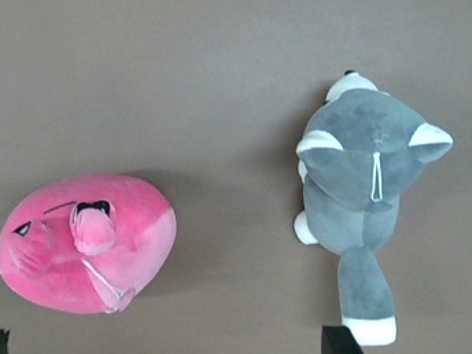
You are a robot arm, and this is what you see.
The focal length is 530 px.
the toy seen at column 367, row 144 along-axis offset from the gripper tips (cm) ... 31.1
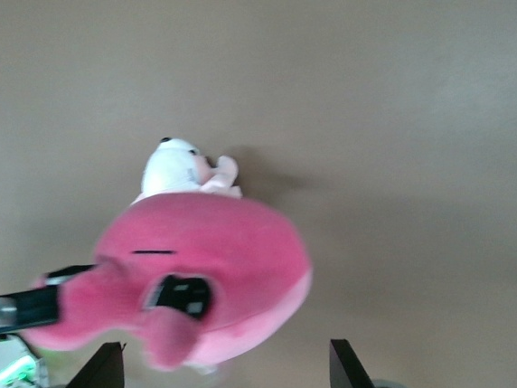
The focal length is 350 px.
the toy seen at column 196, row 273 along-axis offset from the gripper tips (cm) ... 5.3
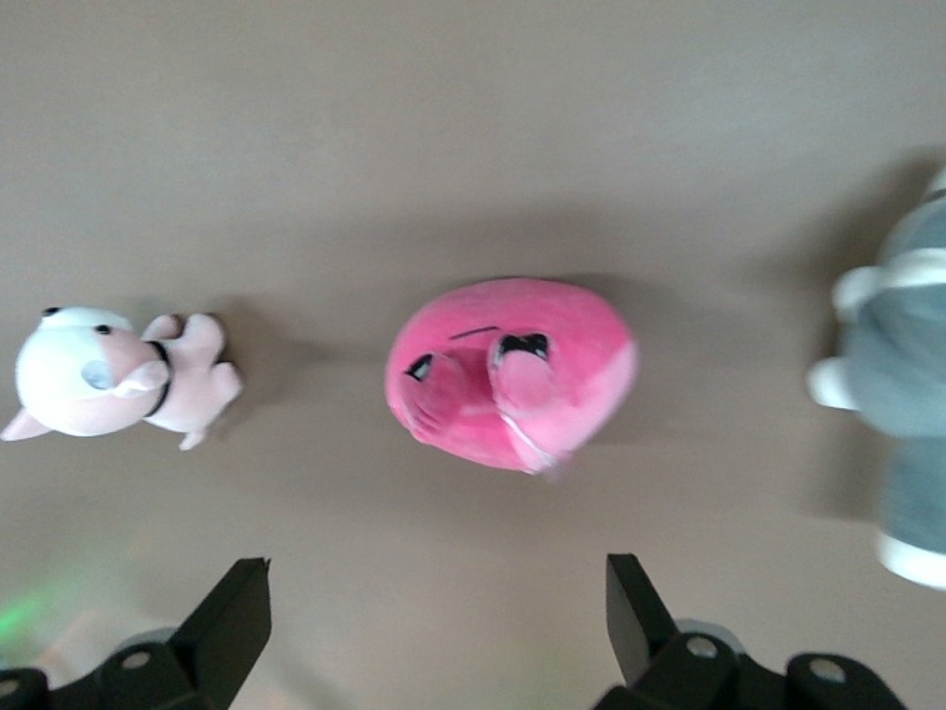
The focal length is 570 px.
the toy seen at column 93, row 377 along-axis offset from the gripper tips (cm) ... 30.2
